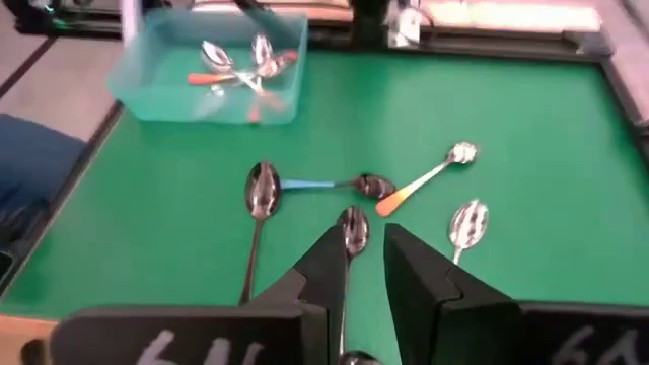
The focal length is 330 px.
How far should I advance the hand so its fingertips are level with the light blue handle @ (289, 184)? 28.4 cm
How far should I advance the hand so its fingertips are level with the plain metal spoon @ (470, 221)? 22.6 cm
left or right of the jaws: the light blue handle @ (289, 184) Left
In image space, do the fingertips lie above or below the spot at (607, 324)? Above
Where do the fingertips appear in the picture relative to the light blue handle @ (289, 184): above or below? Below
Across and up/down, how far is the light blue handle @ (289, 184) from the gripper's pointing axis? Left 6.0 cm, down 8.8 cm
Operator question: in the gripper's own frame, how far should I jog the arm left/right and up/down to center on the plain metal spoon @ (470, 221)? Right 14.4 cm, down 11.0 cm
